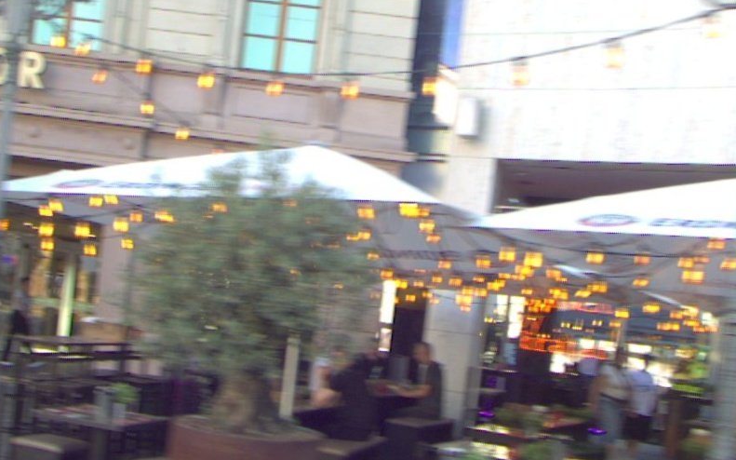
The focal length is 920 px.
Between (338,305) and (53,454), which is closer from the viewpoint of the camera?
(338,305)

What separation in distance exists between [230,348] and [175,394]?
16.1 ft

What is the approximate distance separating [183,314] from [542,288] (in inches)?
329

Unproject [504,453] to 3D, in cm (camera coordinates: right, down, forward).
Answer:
(105, 165, 698)

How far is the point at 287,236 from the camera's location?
4788 millimetres

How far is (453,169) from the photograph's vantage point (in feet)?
47.2

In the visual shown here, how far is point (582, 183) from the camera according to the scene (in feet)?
50.5

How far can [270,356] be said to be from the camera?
16.4 ft

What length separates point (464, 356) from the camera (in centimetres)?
1390

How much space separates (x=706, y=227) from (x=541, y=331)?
47.3 ft

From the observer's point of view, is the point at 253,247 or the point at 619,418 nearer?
the point at 253,247

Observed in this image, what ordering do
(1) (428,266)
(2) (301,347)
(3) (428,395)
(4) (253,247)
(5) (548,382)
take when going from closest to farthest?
(4) (253,247) → (2) (301,347) → (1) (428,266) → (3) (428,395) → (5) (548,382)

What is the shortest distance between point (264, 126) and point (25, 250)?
17.2 meters

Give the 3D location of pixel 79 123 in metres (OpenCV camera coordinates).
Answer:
(-4.30, -1.52, 13.74)

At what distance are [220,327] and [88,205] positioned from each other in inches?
114

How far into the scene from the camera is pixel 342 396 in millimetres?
8579

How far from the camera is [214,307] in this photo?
5.07 m

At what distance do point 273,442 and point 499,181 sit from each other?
1018 cm

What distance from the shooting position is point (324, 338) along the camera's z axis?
519cm

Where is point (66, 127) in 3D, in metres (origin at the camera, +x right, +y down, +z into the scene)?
(-4.52, -1.47, 13.80)

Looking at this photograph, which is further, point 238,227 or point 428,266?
point 428,266

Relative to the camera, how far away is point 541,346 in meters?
19.4

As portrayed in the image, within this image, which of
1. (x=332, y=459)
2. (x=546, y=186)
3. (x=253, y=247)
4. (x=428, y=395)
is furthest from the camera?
(x=546, y=186)
